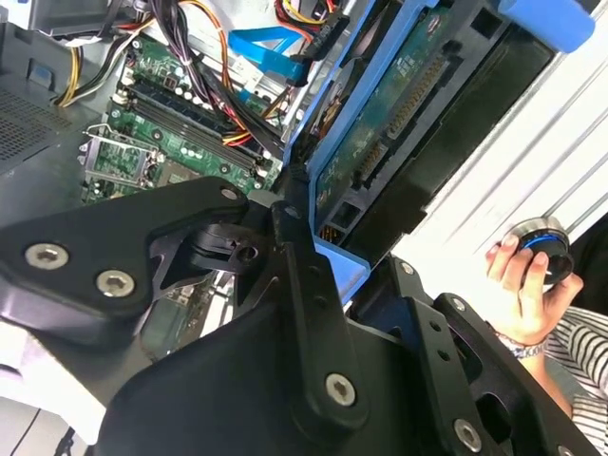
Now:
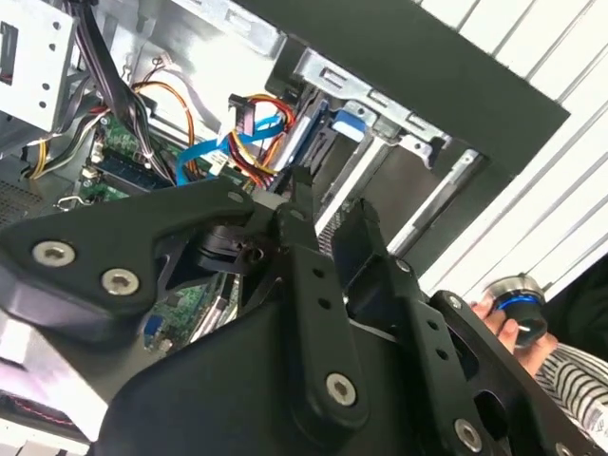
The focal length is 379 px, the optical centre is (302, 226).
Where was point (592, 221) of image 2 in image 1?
out of view
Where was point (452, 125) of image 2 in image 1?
out of view
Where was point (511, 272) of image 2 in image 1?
[534, 214]
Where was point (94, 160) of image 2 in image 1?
[126, 82]
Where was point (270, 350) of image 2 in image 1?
on the gripper
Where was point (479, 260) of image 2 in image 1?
[502, 201]
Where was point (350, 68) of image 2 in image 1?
out of view
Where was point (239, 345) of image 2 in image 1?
on the gripper
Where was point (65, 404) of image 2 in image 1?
on the gripper
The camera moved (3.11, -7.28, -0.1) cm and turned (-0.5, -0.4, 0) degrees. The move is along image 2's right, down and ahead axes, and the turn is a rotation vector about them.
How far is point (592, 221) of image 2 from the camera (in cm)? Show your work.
In image 1: out of view, so can't triangulate
Estimated depth: about 40.0 cm
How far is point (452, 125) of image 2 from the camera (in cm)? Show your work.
In image 1: out of view, so can't triangulate
Estimated depth: about 17.6 cm
